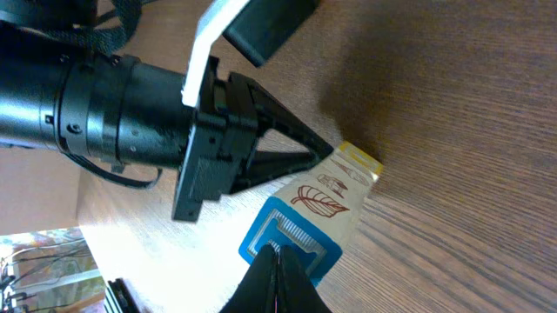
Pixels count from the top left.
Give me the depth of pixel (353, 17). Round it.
Close to 8 in.
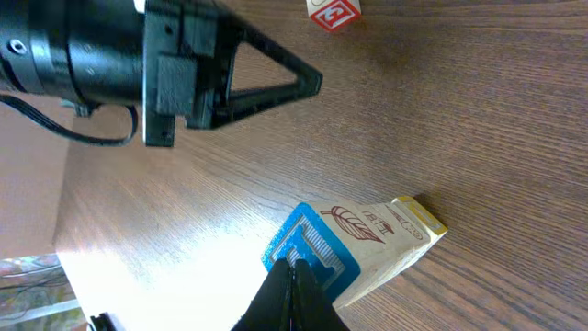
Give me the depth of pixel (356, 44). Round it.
Close to 9 in.
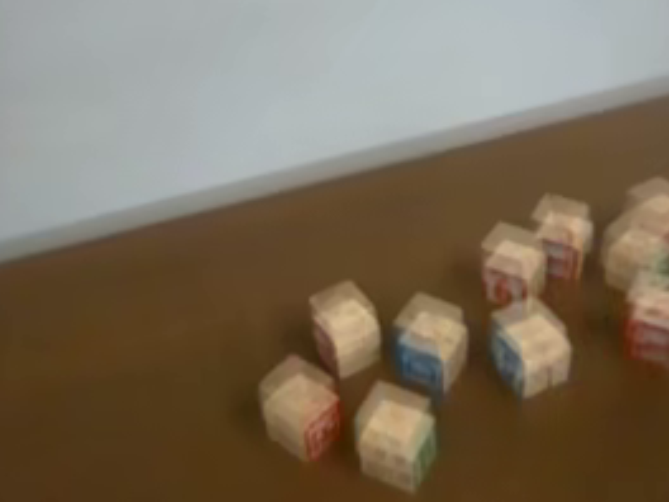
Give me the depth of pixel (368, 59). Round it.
Close to 24 in.
